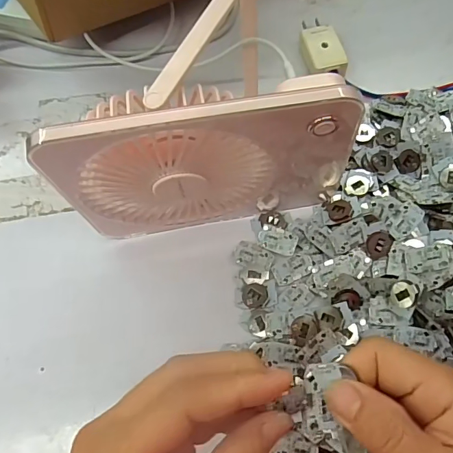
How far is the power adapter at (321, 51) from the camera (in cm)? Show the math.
Opposite edges: (316, 18), (316, 73)
Actual span ~ 5.1 cm
Apparent span = 73 - 18 = 55 px
Focal length ~ 430 px
Depth = focal length * actual span / apparent span = 430 * 5.1 / 55 = 39.9 cm
